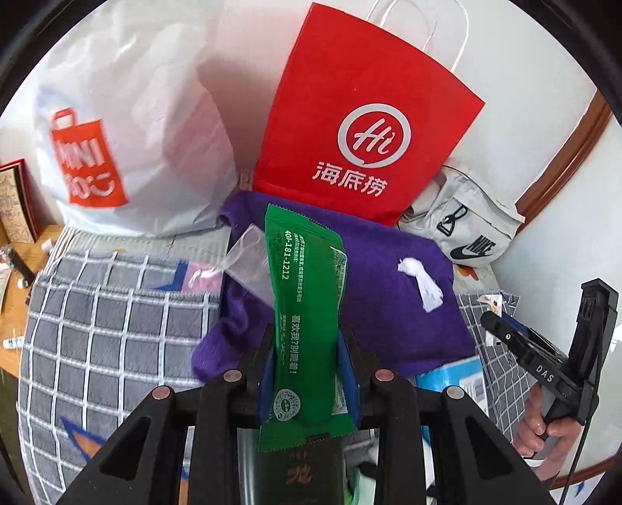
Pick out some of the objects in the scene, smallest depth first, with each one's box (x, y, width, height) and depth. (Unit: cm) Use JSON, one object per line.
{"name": "red paper bag", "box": [253, 3, 231, 223], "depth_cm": 20.8}
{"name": "blue plastic package", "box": [414, 355, 74, 88], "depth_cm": 22.1}
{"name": "purple cloth", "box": [192, 192, 283, 189], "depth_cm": 30.1}
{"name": "white crumpled tissue", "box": [397, 258, 46, 55], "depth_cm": 32.2}
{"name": "white Nike bag", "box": [398, 158, 126, 109], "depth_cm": 34.9}

